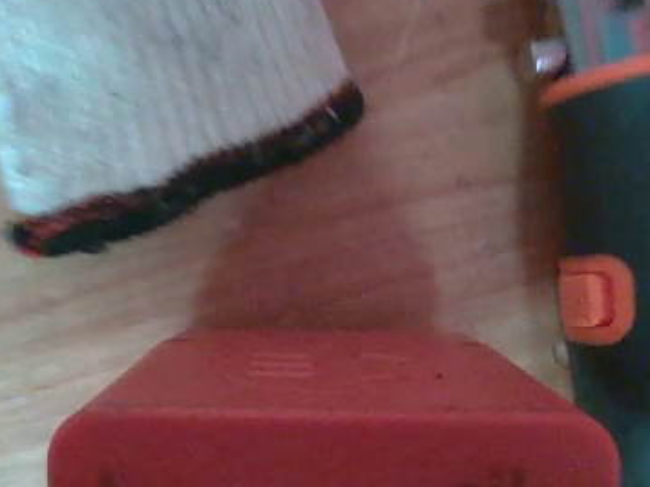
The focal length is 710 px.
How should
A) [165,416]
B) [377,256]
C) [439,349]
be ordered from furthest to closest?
[377,256], [439,349], [165,416]

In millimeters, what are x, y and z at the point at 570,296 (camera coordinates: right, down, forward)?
(46, 10, 132)

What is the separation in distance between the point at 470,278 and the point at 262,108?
0.055 metres

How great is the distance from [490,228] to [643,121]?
0.036 meters

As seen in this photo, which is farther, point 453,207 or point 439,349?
point 453,207

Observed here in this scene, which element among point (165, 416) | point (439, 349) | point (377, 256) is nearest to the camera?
point (165, 416)

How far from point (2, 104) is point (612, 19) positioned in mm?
109

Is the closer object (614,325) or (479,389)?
(479,389)

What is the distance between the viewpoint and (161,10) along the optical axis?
12.7 cm

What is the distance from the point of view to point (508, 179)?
146mm

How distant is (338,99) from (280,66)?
1.2cm

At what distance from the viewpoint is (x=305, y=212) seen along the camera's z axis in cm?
14.0

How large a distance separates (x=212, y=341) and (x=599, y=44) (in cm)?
8.5

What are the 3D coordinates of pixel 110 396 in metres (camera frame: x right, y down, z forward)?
(-0.023, 0.016, 0.074)

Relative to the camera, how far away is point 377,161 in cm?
14.2

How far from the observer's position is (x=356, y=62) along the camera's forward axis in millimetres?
140

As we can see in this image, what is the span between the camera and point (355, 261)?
5.60 inches

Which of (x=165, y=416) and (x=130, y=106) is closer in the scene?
(x=165, y=416)

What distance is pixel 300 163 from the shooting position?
14.0 cm

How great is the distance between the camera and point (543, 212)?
0.482 ft

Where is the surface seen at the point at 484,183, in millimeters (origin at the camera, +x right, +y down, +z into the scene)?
(33, -12, 145)

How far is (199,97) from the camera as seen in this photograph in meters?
0.128

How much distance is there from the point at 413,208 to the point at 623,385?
51 mm
